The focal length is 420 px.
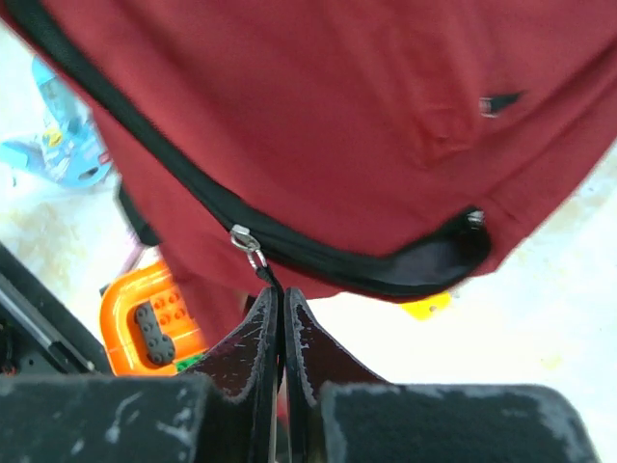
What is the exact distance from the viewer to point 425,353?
374 millimetres

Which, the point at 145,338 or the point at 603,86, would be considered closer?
the point at 603,86

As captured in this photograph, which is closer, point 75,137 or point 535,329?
point 535,329

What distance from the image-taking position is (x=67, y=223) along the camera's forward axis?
1.439ft

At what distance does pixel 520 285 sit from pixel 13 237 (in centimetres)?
52.1

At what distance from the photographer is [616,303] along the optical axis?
0.349 m

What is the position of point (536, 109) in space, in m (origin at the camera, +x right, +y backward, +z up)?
(0.160, -0.297, 0.086)

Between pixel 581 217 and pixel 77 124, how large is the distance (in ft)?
1.591

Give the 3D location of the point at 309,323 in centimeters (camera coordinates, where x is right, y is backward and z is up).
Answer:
(0.0, -10.3, -2.3)

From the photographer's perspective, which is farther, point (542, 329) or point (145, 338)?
point (145, 338)

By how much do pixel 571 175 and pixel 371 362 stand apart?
0.729 ft

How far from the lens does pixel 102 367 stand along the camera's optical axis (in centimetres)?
44.2

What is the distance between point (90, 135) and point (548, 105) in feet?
1.355

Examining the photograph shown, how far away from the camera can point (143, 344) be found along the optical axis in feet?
1.334

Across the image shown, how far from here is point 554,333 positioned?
357 millimetres

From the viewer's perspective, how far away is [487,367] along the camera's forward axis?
365 millimetres

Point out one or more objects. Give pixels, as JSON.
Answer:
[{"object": "small black label", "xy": [496, 99]}]

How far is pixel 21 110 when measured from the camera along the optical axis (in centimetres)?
45.0
